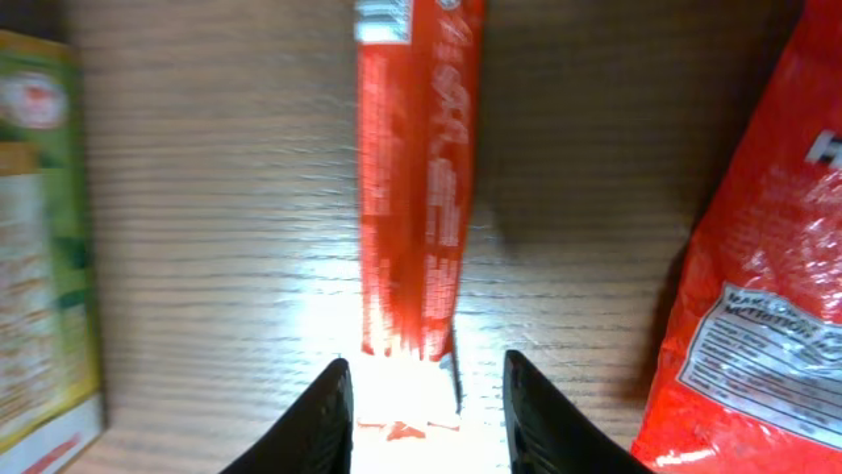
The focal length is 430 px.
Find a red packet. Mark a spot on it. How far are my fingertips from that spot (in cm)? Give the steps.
Where the fingertips would meet: at (416, 392), depth ≈ 9.5 cm
Red packet: at (419, 34), depth ≈ 10.0 cm
Ahead = object depth − fingertip depth = 10.0 − 9.5 = 0.5 cm
Right of the fingertips ≈ 0.1 cm
Down from the fingertips ≈ -8.2 cm
Straight-line distance = √(ahead² + right² + down²) = √(0.5² + 0.1² + (-8.2)²) = 8.2 cm
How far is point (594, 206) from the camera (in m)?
0.12
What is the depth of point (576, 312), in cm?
12.5
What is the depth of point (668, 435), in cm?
10.8
